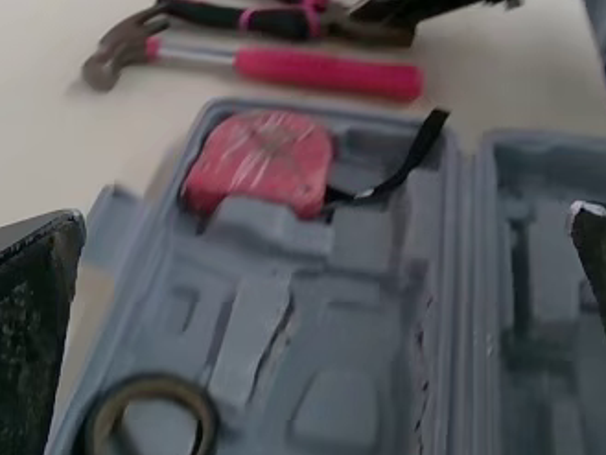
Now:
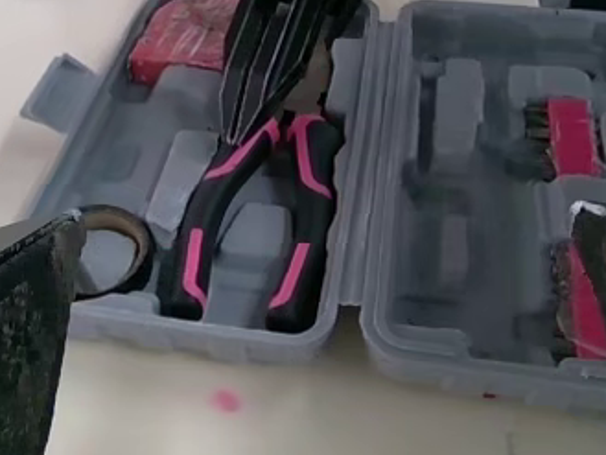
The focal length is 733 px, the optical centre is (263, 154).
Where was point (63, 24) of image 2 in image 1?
[106, 135]
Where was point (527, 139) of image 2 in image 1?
out of view
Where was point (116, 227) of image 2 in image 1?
[174, 396]
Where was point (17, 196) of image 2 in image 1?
hidden
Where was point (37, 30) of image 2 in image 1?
[78, 140]
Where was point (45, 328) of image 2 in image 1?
on the gripper
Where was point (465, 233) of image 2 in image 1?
[576, 420]
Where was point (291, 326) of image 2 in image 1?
out of view
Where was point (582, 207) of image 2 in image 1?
on the gripper
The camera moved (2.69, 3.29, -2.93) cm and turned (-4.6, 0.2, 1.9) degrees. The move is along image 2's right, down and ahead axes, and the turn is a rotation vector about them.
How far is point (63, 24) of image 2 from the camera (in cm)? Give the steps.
In image 1: (106, 135)
Lens distortion: small
With the camera's turn undone = (106, 135) rotated by (4.6, -0.2, -1.9) degrees = (101, 81)
Shift in y = 81 - 24 = 57 px
Pixels from centre = 81 - 154 = -73 px
Depth = (focal length * move down - pixels from centre * move ahead) / shift = (733 * 3.29 - (-73) * (-2.93)) / 57 = (2411.57 - 213.89) / 57 = 2197.68 / 57 = 38.6 cm
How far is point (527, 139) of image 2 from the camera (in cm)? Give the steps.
In image 1: out of view, so can't triangulate
Depth by eye ~ 29.2 cm
